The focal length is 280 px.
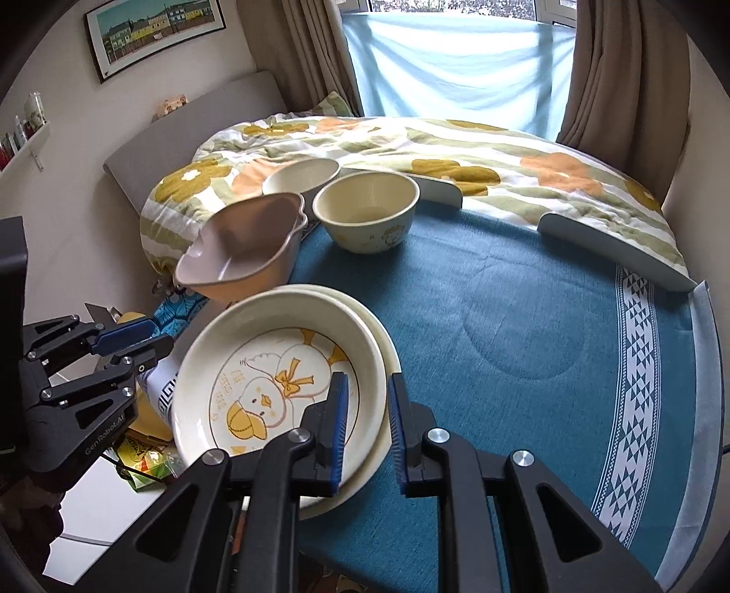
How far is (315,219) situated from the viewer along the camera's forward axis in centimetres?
35.8

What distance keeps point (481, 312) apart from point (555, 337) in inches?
2.97

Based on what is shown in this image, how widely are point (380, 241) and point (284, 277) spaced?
10.2cm

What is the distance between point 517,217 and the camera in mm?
539

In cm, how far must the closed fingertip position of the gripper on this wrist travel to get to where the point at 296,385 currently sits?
7.4

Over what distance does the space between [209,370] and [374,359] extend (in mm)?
125

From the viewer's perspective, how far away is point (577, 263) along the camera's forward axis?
0.249 m

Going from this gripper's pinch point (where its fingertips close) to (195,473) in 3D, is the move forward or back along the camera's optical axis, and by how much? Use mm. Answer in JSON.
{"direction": "back", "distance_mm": 76}

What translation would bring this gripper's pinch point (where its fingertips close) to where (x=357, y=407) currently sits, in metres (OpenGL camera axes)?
(-0.006, -0.024, -0.041)

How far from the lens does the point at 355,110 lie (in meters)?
1.325

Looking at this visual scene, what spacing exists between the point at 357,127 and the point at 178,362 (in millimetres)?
1100

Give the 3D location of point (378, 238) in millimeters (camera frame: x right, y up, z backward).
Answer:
(12, 71, -265)

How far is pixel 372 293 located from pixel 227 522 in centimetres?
23.5

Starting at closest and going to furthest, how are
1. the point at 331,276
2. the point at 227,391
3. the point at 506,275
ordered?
the point at 227,391, the point at 506,275, the point at 331,276

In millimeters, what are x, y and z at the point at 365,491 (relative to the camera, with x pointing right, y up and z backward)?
(0, -126, -167)

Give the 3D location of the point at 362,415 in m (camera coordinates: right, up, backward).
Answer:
(-0.002, -0.063, -0.163)

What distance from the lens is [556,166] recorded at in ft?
2.173

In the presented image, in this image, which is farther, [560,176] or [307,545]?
[560,176]

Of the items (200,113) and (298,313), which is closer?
(298,313)

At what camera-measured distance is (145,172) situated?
79.2 centimetres

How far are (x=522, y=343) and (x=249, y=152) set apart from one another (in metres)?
1.151

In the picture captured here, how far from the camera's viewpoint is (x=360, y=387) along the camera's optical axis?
176 millimetres

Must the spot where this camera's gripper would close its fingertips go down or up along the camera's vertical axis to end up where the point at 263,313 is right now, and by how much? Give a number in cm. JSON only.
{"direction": "up", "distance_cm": 3.5}

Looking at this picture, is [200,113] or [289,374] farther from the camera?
[200,113]

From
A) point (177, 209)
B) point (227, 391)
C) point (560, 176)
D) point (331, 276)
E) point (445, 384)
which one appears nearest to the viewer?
point (227, 391)

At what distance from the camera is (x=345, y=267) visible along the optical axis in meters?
0.298

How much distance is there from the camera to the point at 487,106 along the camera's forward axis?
989 millimetres
